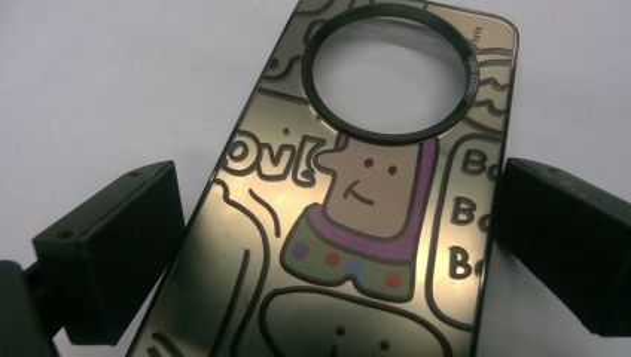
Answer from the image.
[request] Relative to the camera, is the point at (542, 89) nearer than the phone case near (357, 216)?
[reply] no
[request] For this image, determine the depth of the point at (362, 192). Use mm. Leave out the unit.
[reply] 89
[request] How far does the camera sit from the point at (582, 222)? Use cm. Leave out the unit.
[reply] 6.2
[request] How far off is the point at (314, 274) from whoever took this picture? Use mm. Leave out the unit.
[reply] 82
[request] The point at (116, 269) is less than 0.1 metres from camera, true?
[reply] yes
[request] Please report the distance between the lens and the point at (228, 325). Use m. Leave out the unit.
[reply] 0.078
